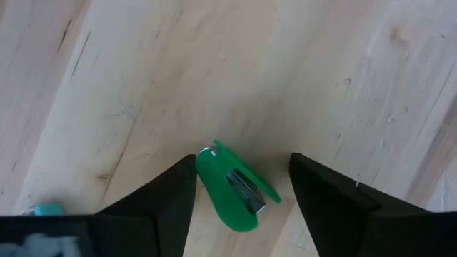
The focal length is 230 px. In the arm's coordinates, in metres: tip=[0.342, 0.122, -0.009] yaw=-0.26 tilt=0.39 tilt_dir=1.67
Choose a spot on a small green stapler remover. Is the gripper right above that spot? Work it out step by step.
Small green stapler remover: pixel (234, 187)
Spot straight below the gripper: (250, 167)
Offset right in the image: about -0.006 m
Offset up in the image: about -0.006 m
Image right, in the arm's axes = (cos(yaw), sin(yaw)) = (cos(-0.26), sin(-0.26)) = (0.966, -0.257)
Image up, in the arm's axes = (-sin(yaw), cos(yaw)) = (0.257, 0.966)
Move = offset right * image right + offset up * image up = -0.006 * (0.966, -0.257) + (-0.006) * (0.257, 0.966) = (-0.007, -0.004) m
New position = tip + move = (0.342, 0.122) + (-0.007, -0.004) = (0.335, 0.118) m
Distance to move = sqrt((-0.007)^2 + (-0.004)^2) = 0.008 m
Lined up (within 0.02 m)? 0.008 < 0.02, so yes
